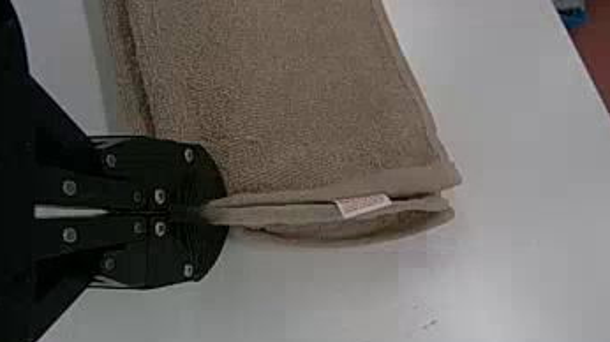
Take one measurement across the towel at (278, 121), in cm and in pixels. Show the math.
Actual size ≈ 18.7 cm
Edge pixels: (127, 121), (432, 121)
Size in pixels = 432 − 127 = 305 px
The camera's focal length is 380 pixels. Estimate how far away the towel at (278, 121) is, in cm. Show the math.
Depth = focal length × actual size / size in pixels = 380 × 18.7 / 305 = 23.3 cm
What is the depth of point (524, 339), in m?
0.26
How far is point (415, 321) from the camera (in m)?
0.23
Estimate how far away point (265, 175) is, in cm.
21.0
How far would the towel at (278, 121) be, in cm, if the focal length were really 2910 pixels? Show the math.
Depth = focal length × actual size / size in pixels = 2910 × 18.7 / 305 = 178.4 cm
